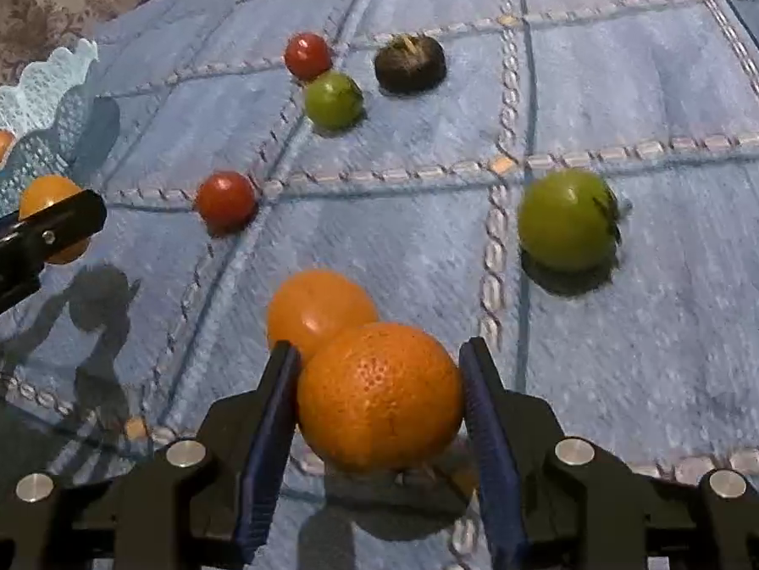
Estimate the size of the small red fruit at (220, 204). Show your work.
Actual size ≈ 2.8 cm
Edge pixels: (201, 218), (251, 183)
Size in pixels = √((251 - 201)² + (218 - 183)²) = 61 px
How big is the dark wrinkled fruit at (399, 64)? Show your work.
Actual size ≈ 3.7 cm
Edge pixels: (373, 66), (445, 62)
Size in pixels = √((445 - 373)² + (66 - 62)²) = 72 px
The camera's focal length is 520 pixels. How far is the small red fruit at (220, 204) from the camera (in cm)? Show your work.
Depth = focal length · actual size / size in pixels = 520 · 2.8 / 61 = 23.9 cm
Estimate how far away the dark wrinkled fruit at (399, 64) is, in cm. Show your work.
Depth = focal length · actual size / size in pixels = 520 · 3.7 / 72 = 26.7 cm
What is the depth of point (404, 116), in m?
0.255
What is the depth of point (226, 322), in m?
0.197
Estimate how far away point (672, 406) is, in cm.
12.6
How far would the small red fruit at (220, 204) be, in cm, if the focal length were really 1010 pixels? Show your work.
Depth = focal length · actual size / size in pixels = 1010 · 2.8 / 61 = 46.4 cm
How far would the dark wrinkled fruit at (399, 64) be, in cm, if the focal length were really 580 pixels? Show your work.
Depth = focal length · actual size / size in pixels = 580 · 3.7 / 72 = 29.8 cm
